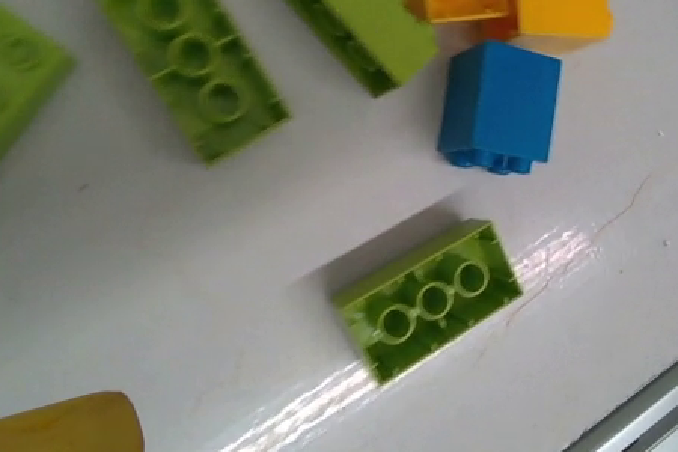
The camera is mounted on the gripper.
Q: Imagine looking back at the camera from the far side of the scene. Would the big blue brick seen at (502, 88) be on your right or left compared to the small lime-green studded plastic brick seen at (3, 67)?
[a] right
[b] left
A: [b] left
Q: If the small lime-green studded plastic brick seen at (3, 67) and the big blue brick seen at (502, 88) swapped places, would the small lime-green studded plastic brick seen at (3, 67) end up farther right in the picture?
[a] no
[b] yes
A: [b] yes
